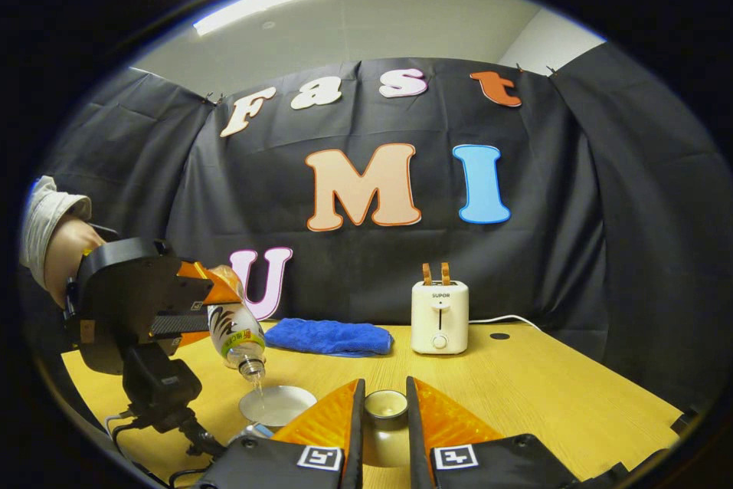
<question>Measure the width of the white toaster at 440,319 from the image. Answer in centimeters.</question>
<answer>roughly 12.4 centimeters</answer>
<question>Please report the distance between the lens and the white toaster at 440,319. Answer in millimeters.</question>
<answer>roughly 505 millimeters</answer>
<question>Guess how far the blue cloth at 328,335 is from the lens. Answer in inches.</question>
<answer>roughly 23.6 inches</answer>
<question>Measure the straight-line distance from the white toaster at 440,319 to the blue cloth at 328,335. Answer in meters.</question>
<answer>roughly 0.291 meters</answer>
